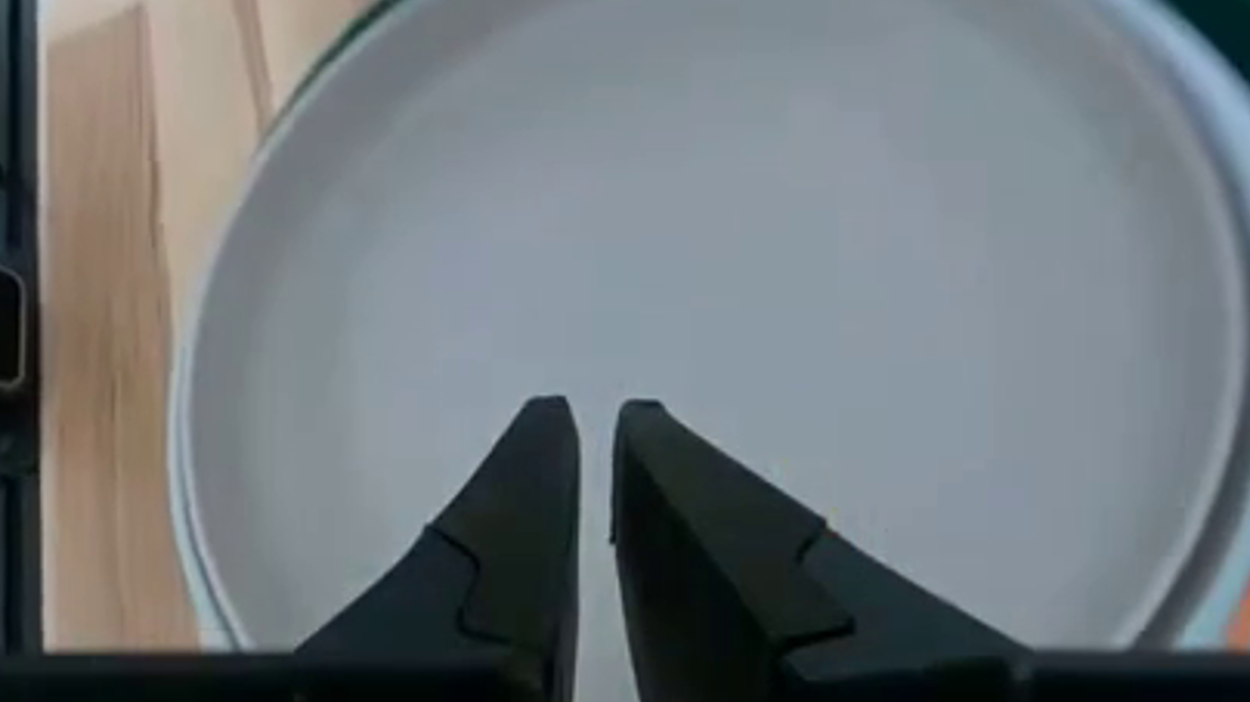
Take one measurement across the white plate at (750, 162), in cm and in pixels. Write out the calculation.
Actual span ≈ 19.9 cm
Edges: (187, 525), (1198, 145)
Span in pixels = √((1198 - 187)² + (525 - 145)²) = 1080 px
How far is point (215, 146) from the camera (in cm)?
33.4
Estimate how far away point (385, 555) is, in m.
0.212
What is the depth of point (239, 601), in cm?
18.9
